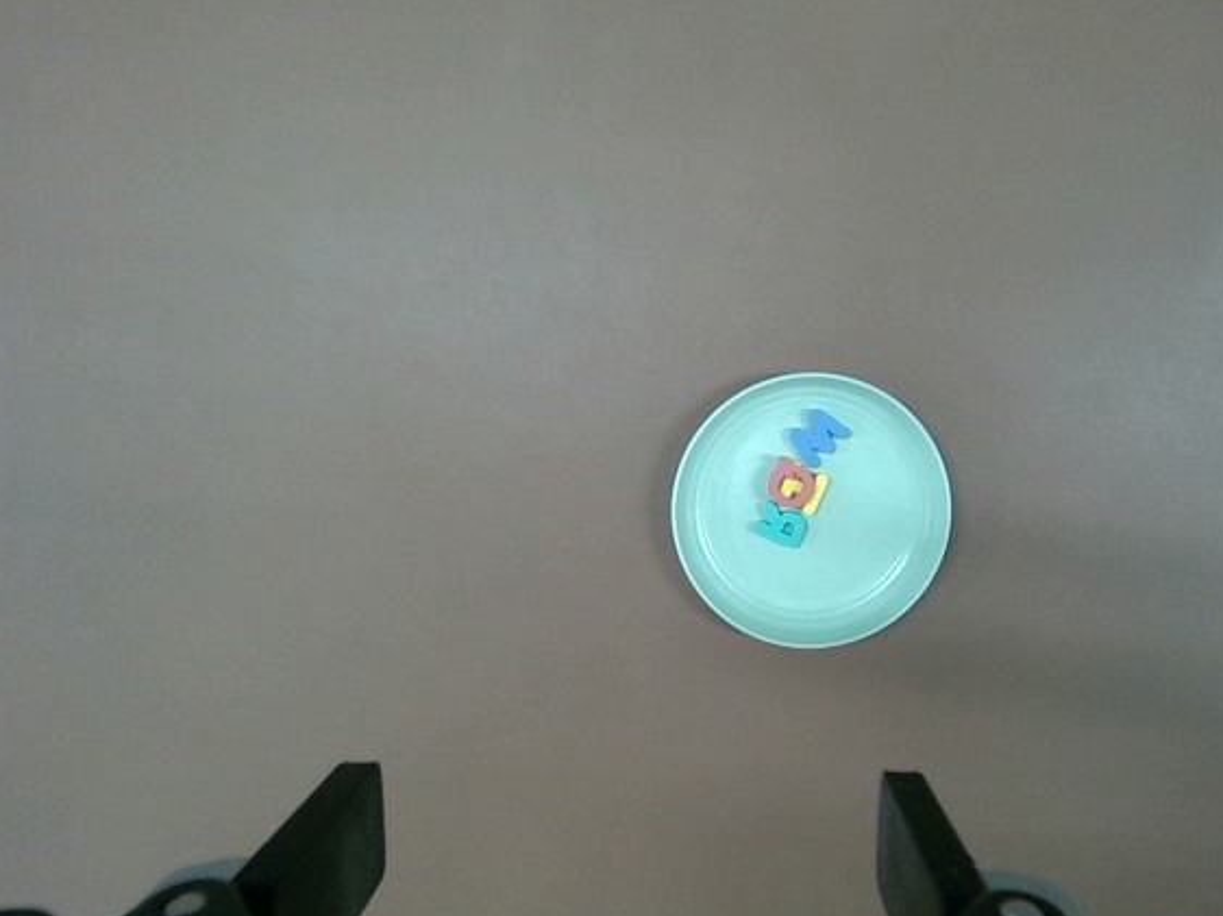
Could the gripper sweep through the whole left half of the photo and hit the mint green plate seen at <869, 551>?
no
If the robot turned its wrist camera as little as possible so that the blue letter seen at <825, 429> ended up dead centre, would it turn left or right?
right
